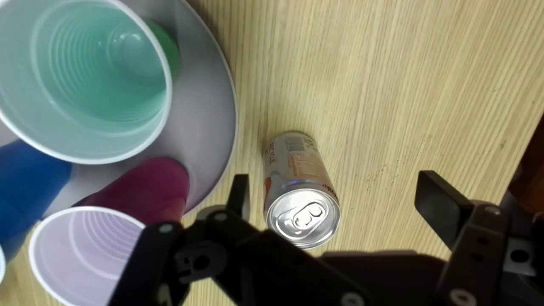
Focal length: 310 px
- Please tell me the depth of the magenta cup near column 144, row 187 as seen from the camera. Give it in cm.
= 24.1
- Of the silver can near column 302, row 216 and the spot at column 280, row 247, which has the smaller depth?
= spot at column 280, row 247
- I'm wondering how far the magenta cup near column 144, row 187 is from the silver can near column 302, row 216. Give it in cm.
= 12.3
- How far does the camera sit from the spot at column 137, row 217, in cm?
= 20.4
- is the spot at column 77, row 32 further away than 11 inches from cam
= no
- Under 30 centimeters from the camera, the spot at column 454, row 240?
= yes
